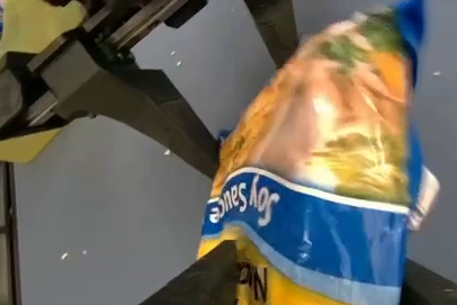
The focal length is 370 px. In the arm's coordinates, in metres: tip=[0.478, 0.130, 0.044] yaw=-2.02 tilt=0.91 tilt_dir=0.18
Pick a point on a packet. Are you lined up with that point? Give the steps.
Packet: at (333, 189)
Spot straight below the gripper: (308, 258)
Error right in the picture ≈ 0.024 m
Error up in the picture ≈ 0.008 m
Picture right, in the arm's axes = (cos(yaw), sin(yaw)) = (cos(-2.02), sin(-2.02)) = (-0.434, -0.901)
Picture up, in the arm's axes = (-sin(yaw), cos(yaw)) = (0.901, -0.434)
Move = error right × picture right + error up × picture up = 0.024 × (-0.434, -0.901) + 0.008 × (0.901, -0.434) = (-0.003, -0.025) m
Target = tip + move = (0.478, 0.130) + (-0.003, -0.025) = (0.475, 0.105) m
Distance to move = √((-0.003)² + (-0.025)²) = 0.025 m
Lined up (within 0.02 m)? 0.025 ≥ 0.02, so no
